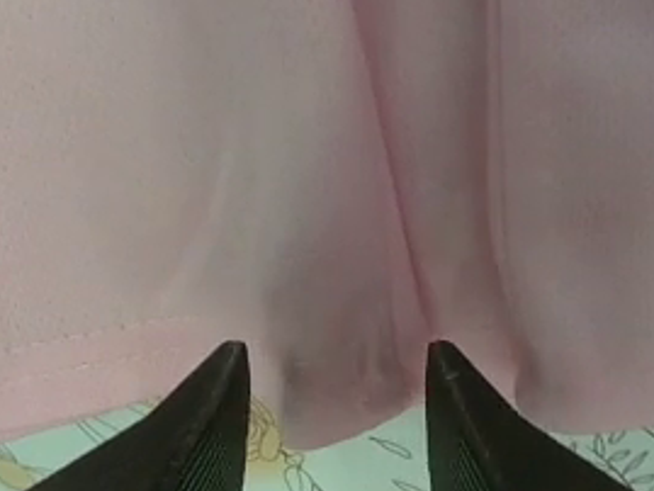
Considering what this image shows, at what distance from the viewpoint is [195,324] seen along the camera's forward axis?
0.561 ft

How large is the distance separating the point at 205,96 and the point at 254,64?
1.1 centimetres

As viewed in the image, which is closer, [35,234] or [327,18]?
[327,18]

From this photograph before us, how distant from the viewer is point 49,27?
14.4cm

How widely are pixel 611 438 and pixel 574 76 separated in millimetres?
74

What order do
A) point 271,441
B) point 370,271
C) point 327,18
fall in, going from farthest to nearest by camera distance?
1. point 271,441
2. point 370,271
3. point 327,18

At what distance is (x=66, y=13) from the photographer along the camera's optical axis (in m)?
0.14

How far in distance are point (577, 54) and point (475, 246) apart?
0.120 ft

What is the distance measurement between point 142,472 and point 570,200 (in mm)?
74

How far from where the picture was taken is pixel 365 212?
5.75 inches

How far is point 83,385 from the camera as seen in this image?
0.19 metres

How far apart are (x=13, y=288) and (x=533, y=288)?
95mm

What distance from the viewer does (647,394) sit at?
0.15 meters

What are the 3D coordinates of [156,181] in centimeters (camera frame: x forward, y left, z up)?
(15.6, 2.8, 1.0)

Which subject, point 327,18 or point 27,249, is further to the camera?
point 27,249

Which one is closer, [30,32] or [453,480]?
[453,480]

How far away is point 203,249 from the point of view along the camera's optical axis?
0.527 feet

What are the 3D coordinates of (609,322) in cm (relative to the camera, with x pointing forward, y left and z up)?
(14.7, -4.3, -1.2)

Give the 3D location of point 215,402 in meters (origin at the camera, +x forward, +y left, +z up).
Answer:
(0.116, 0.013, -0.019)

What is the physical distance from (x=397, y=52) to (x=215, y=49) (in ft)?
0.09

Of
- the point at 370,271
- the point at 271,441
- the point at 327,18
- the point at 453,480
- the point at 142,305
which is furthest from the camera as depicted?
the point at 271,441

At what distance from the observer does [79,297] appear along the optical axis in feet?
0.58

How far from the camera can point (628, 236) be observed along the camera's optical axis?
0.14m
